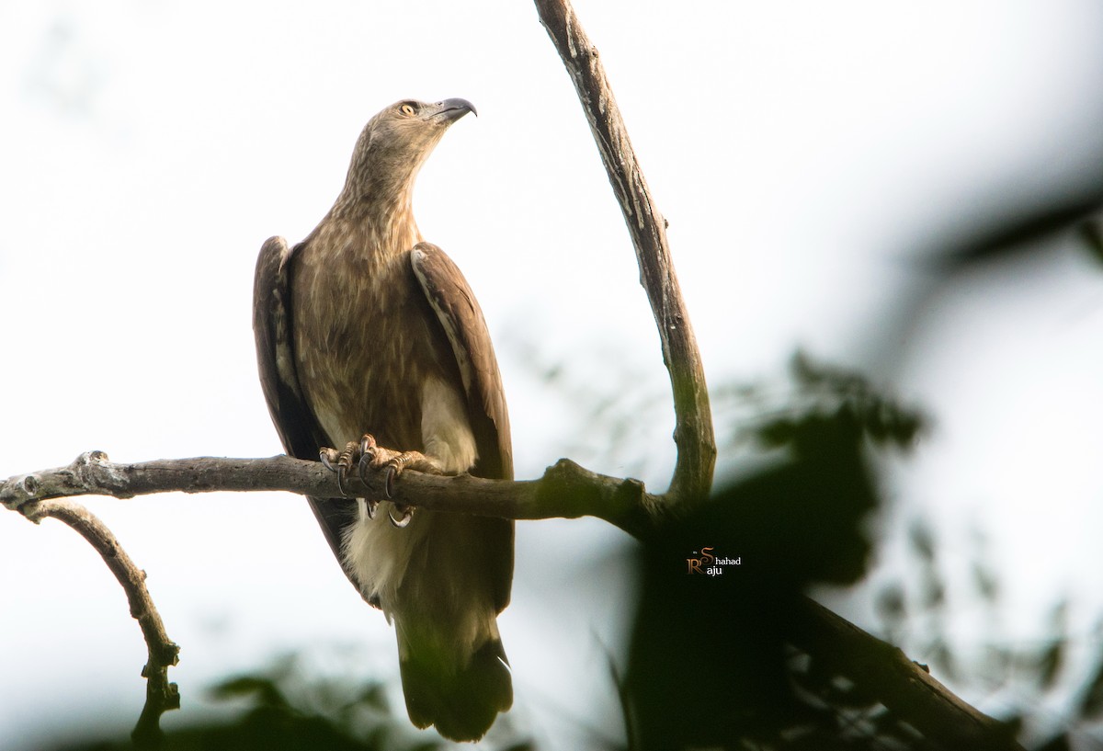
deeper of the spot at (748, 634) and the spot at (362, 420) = the spot at (362, 420)
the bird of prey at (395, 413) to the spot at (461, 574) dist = 17cm
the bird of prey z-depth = 152cm
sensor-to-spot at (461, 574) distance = 151cm
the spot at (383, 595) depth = 152cm
